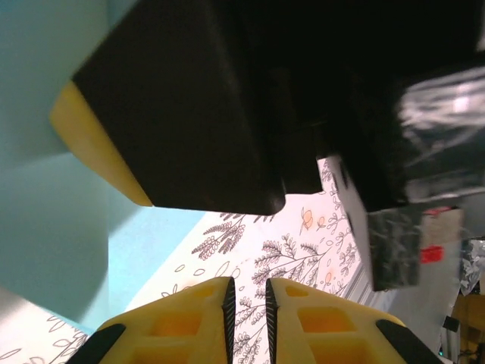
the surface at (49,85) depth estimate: 9.1 cm
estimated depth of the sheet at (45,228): 9.6 cm
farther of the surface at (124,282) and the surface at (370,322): the surface at (124,282)
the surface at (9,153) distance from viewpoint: 8.7 cm
